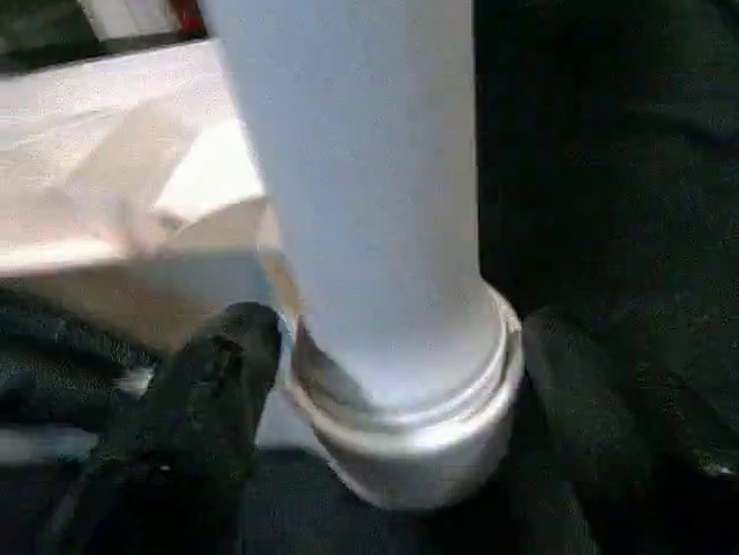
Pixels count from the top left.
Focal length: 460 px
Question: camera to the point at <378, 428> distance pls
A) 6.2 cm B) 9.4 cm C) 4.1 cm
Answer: B

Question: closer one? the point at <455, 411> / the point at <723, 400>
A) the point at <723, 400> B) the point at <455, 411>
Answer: B

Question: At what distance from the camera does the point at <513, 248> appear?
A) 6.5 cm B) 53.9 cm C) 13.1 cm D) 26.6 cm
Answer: D

